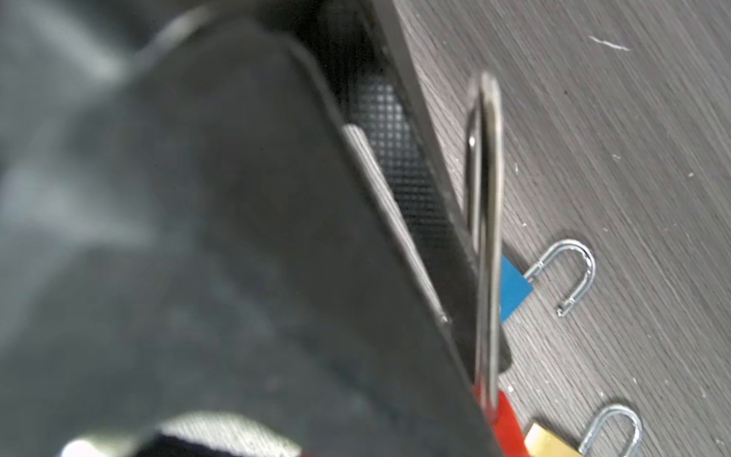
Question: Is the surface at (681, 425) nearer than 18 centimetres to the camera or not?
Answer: no

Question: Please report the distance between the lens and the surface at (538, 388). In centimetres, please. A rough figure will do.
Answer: 25

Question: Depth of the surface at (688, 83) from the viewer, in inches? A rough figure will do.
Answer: 10

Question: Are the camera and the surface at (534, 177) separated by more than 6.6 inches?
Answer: yes

